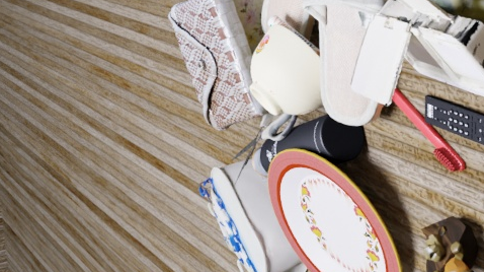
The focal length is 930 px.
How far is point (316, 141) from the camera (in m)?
1.16
